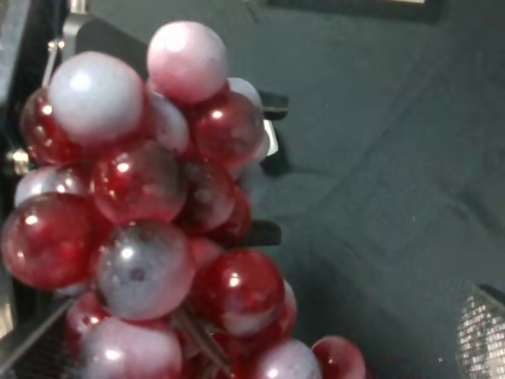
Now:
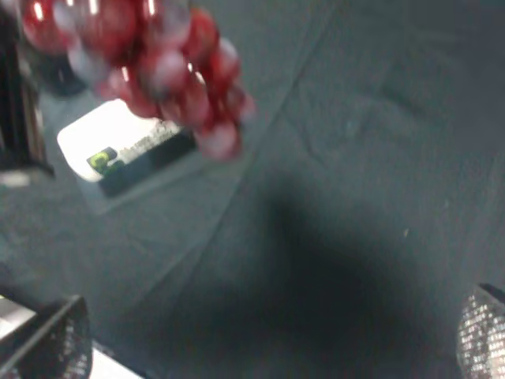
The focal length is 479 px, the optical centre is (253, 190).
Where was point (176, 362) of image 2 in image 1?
out of view
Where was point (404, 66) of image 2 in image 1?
[484, 176]
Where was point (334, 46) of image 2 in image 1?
[413, 130]
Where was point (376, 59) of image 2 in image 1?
[456, 158]
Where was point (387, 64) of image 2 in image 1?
[466, 167]
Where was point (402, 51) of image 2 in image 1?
[488, 157]
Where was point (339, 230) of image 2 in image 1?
[363, 339]
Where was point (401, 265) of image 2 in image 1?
out of view
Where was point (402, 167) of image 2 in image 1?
[449, 291]
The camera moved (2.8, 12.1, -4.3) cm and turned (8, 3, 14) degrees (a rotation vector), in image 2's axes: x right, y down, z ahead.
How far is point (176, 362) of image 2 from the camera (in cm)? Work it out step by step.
Match in image 1: out of view, so can't triangulate
Depth ≈ 43.0 cm
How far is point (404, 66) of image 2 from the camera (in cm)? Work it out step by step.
Match in image 1: (484, 176)
Lens distortion: small
With the camera's turn undone = (484, 176) rotated by (-8, -3, -14) degrees = (452, 191)
Disparity in y = 191 - 66 = 125 px
Pixels from centre = 191 - 190 = 1 px
Depth = (focal length * move down - pixels from centre * move ahead) / disparity = (479 * 12.1 - 1 * (-4.3)) / 125 = (5795.9 - (-4.3)) / 125 = 5800.2 / 125 = 46.4 cm
